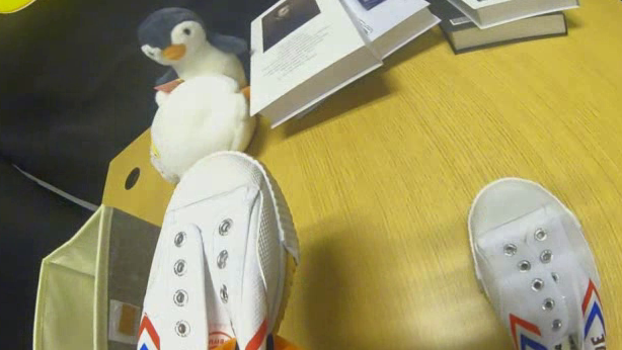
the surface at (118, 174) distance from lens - 72.2 cm.
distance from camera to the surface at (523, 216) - 21.4 cm.
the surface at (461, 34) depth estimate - 33.2 cm.
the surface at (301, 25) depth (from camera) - 41.8 cm.
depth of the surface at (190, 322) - 12.9 cm.
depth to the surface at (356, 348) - 26.7 cm.
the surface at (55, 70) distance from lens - 58.2 cm.
